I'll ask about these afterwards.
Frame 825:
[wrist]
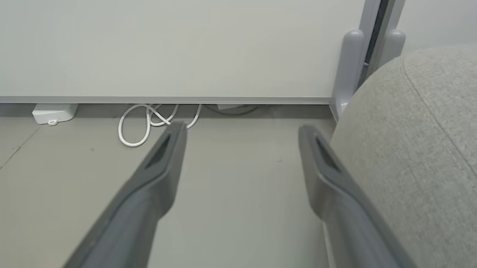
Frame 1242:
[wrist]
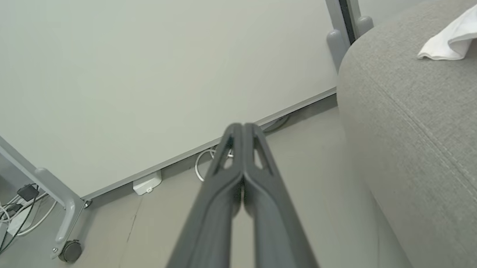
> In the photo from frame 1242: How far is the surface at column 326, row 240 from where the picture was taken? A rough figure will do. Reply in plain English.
It's 58 cm away.
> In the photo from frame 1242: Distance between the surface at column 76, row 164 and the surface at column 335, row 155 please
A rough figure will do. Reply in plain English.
It comes to 77 cm.
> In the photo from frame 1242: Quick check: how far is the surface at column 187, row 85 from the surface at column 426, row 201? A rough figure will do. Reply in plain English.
The distance is about 63 cm.
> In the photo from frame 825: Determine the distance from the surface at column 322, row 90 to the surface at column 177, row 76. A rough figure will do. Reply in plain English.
The distance is about 33 cm.
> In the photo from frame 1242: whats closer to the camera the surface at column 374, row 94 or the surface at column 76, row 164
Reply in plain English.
The surface at column 374, row 94 is nearer the lens.
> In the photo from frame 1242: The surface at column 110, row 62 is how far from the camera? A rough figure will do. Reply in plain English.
Around 71 cm.
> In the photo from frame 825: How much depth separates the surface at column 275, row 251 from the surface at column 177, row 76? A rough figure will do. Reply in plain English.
Just about 16 cm.
